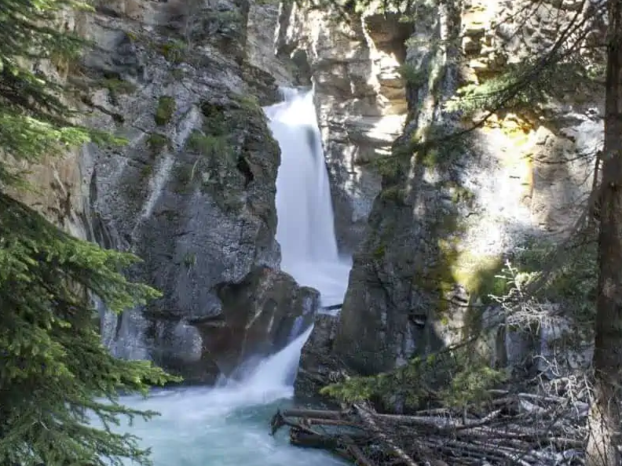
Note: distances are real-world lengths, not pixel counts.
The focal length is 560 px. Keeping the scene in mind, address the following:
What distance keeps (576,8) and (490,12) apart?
299 inches

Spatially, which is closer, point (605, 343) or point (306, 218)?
point (605, 343)

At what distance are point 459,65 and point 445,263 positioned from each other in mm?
4462

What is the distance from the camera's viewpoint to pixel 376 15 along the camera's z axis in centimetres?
1768

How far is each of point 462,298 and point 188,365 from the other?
7441 millimetres

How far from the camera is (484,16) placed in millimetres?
12118

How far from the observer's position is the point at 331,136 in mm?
24579

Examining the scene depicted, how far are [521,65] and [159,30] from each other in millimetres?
15629

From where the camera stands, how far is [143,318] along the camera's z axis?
48.8ft

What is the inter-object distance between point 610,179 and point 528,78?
119 cm

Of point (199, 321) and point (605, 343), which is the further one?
point (199, 321)

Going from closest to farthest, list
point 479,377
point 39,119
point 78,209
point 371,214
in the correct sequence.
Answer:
point 39,119, point 479,377, point 78,209, point 371,214

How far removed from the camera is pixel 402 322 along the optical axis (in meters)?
12.5

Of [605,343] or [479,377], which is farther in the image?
[479,377]

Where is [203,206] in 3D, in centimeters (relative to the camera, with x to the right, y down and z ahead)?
(-309, -76, 1615)

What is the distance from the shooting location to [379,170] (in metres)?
6.73

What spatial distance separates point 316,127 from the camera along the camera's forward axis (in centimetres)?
2561

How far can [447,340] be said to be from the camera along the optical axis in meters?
11.5

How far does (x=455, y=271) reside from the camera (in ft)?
39.0

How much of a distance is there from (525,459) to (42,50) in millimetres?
6957

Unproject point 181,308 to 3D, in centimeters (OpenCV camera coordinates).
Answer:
(-350, 204, 1501)

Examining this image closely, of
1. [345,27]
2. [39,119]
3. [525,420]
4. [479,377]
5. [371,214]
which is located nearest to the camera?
[39,119]

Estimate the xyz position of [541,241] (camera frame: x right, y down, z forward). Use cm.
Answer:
(454, 17, 1130)
